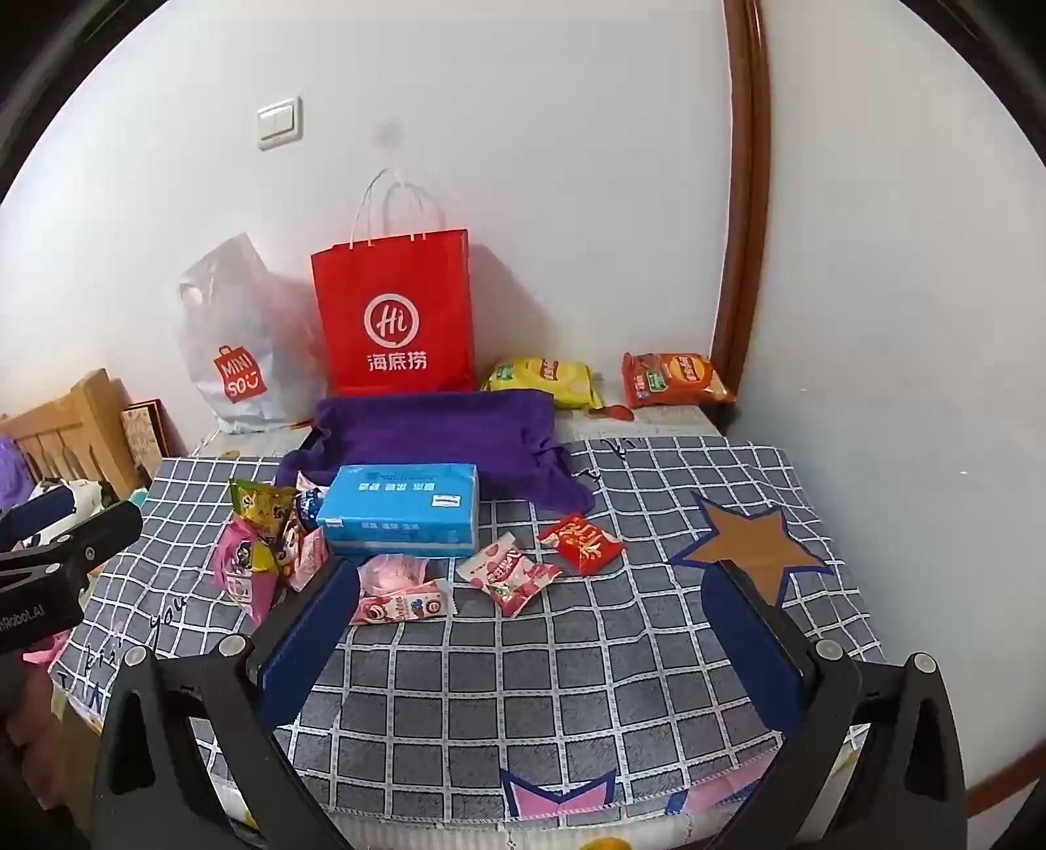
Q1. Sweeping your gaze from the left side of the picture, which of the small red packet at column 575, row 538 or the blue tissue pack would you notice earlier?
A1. the blue tissue pack

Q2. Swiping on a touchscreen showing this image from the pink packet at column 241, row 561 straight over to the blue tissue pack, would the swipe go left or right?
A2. right

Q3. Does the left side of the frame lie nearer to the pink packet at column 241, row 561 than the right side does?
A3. yes

